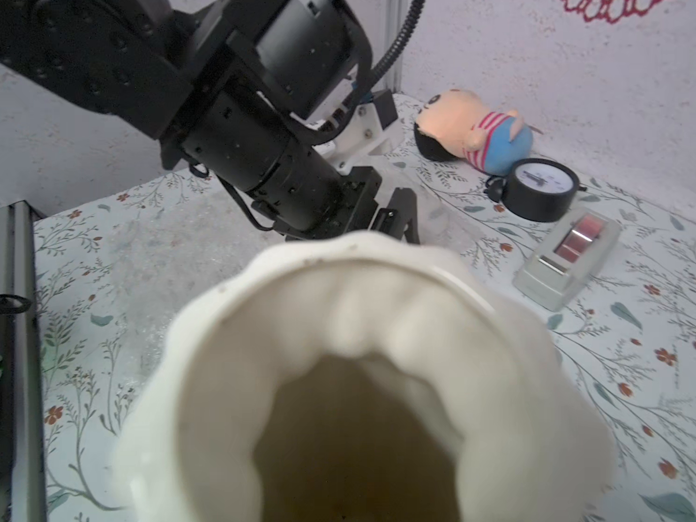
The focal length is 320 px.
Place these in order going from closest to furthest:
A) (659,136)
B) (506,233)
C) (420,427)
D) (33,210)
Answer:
(420,427) < (506,233) < (659,136) < (33,210)

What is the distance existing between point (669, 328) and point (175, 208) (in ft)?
1.999

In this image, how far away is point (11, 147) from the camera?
45.9 cm

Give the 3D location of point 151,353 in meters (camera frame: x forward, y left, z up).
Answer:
(0.312, 0.191, -0.084)

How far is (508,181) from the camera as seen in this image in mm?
425

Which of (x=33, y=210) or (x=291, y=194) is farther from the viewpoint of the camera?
(x=33, y=210)

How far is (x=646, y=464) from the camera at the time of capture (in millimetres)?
230

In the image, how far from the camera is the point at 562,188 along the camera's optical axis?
0.410 metres

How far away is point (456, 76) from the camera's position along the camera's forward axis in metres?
0.640

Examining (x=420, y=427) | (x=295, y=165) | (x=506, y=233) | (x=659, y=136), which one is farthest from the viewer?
(x=659, y=136)

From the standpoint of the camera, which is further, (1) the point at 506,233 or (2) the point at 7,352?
(1) the point at 506,233

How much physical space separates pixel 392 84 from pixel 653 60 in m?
0.484

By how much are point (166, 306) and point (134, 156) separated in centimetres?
34.0

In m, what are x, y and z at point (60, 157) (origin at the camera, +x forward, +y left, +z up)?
(0.497, 0.443, 0.149)

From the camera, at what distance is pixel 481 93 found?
61.2 centimetres

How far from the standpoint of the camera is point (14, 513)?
23.1 centimetres

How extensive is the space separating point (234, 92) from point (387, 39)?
2.185 feet

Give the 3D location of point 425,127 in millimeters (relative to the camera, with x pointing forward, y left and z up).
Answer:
(468, -117, 186)

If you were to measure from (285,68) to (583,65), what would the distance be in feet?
1.719

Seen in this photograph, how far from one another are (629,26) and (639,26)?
1.1 centimetres

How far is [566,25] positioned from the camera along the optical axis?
0.466 metres

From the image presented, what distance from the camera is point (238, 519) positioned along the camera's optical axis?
6.0 cm

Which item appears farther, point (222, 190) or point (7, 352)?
point (222, 190)
